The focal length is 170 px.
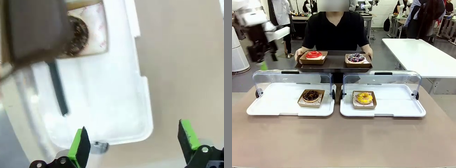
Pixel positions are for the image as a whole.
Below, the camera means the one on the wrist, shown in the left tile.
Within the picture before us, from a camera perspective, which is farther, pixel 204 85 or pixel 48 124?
pixel 48 124

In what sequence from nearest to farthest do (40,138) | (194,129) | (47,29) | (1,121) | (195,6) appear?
(47,29), (195,6), (194,129), (40,138), (1,121)

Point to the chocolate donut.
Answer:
[76, 36]

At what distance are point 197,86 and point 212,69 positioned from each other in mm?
65

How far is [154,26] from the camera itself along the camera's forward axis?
1.247 ft

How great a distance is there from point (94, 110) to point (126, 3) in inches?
11.03

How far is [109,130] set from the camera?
444mm

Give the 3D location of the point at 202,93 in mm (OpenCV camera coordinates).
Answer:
(255, 29, 417)

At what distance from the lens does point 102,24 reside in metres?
0.38

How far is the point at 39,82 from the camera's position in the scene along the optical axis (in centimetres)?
43.1

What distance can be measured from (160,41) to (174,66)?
0.242 feet

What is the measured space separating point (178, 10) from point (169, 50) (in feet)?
0.36

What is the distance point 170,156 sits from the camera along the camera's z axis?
18.91 inches

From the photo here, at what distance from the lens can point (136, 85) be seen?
40.8 cm

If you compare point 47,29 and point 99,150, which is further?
point 99,150

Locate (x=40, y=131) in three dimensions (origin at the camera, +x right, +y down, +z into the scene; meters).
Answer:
(-0.229, 0.152, 0.480)

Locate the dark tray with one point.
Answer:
(33, 13)

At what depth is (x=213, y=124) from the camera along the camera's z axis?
1.447 feet

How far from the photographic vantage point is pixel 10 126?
5.085ft
